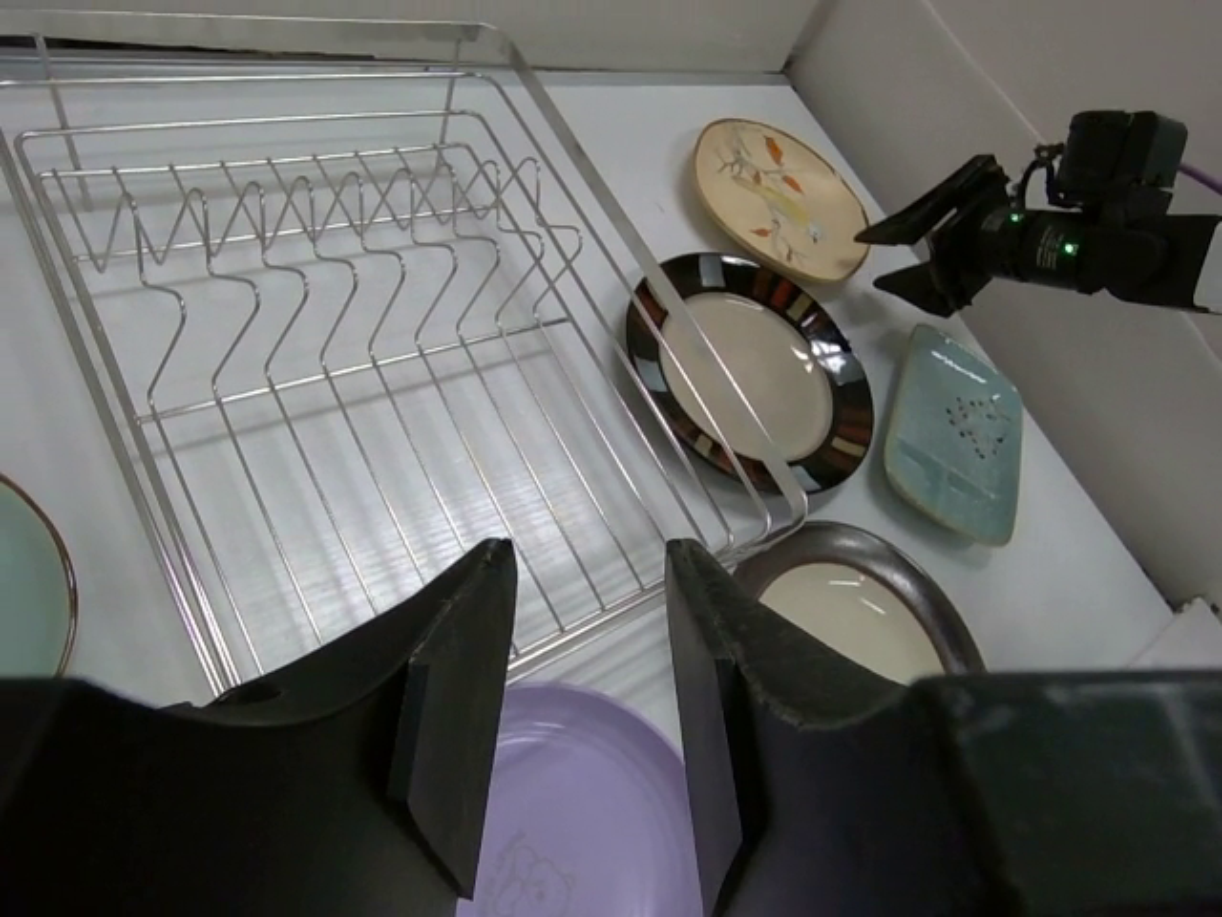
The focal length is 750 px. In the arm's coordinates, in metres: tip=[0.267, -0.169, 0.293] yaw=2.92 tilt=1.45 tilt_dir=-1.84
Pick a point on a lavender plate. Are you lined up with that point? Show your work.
Lavender plate: at (587, 831)
Spot straight below the gripper: (392, 776)
Gap right in the picture ≈ 0.104 m
Gap up in the picture ≈ -0.021 m
Picture right, in the arm's axes = (cos(yaw), sin(yaw)) = (cos(2.92), sin(2.92)) = (-0.976, 0.220)
Picture up, in the arm's axes = (-sin(yaw), cos(yaw)) = (-0.220, -0.976)
Move = gap right × picture right + gap up × picture up = 0.104 × (-0.976, 0.220) + (-0.021) × (-0.220, -0.976) = (-0.097, 0.043) m
Goal = tip + move = (0.267, -0.169) + (-0.097, 0.043) = (0.170, -0.126) m
Distance to move = √((-0.097)² + 0.043²) = 0.106 m
Lined up (within 0.02 m)? 0.106 ≥ 0.02, so no
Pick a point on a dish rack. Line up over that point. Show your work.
Dish rack: at (239, 306)
Spot straight below the gripper: (392, 776)
Gap right in the picture ≈ -0.132 m
Gap up in the picture ≈ 0.260 m
Picture right, in the arm's axes = (cos(yaw), sin(yaw)) = (cos(2.92), sin(2.92)) = (-0.976, 0.220)
Picture up, in the arm's axes = (-sin(yaw), cos(yaw)) = (-0.220, -0.976)
Move = gap right × picture right + gap up × picture up = -0.132 × (-0.976, 0.220) + 0.260 × (-0.220, -0.976) = (0.072, -0.283) m
Goal = tip + move = (0.267, -0.169) + (0.072, -0.283) = (0.339, -0.452) m
Distance to move = √(0.072² + (-0.283)²) = 0.292 m
Lined up to begin with (within 0.02 m)? 0.292 ≥ 0.02, so no
